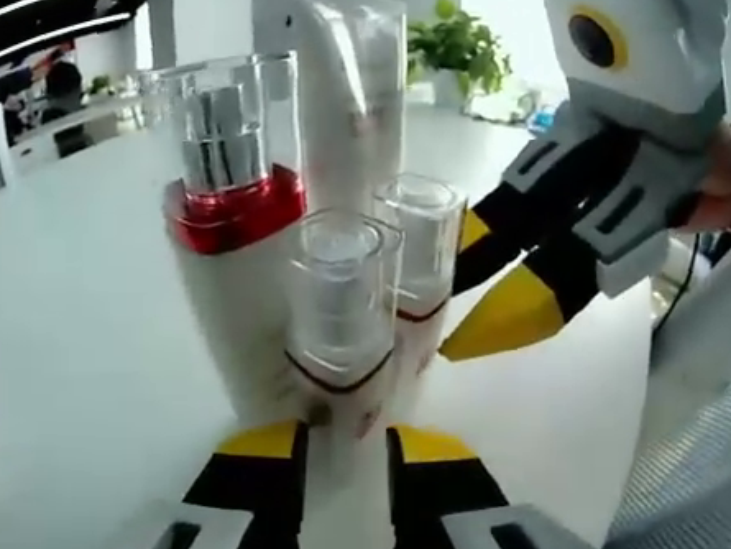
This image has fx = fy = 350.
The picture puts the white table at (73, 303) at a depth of 22.1 centimeters.
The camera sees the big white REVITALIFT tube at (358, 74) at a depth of 10.1 centimeters.
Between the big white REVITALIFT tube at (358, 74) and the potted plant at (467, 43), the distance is 104.5 centimeters.
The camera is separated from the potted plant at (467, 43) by 86.5 centimeters.
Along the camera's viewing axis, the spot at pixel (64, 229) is 32.4 centimeters out.
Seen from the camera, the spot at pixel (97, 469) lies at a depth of 12.2 centimeters.
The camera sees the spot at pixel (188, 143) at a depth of 7.8 centimeters.
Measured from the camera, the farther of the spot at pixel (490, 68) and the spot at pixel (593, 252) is the spot at pixel (490, 68).
